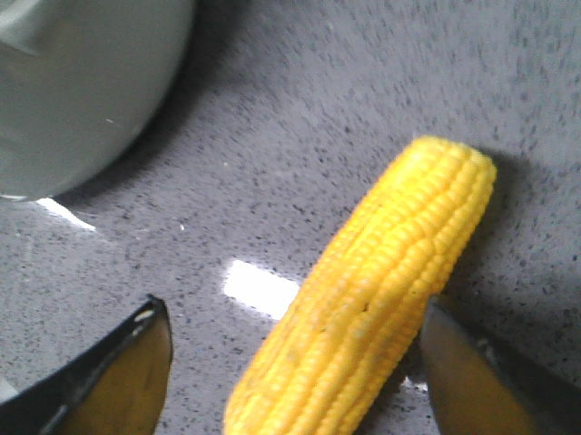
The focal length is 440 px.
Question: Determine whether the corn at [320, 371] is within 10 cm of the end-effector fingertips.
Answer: yes

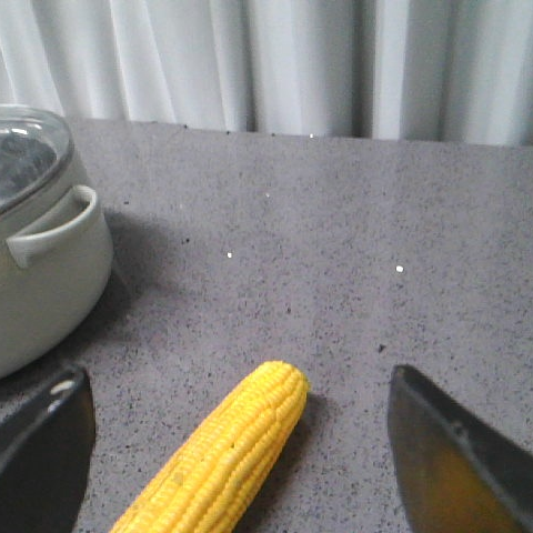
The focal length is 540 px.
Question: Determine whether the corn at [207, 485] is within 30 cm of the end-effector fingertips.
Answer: yes

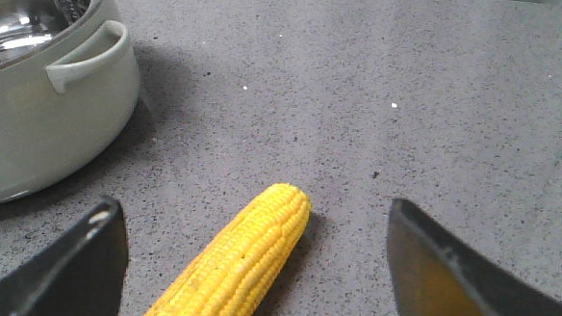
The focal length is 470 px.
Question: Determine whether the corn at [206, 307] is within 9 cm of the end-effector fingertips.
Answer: no

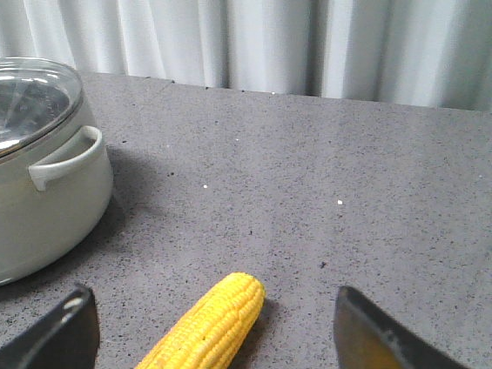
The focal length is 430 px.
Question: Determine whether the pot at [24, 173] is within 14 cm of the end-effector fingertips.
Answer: no

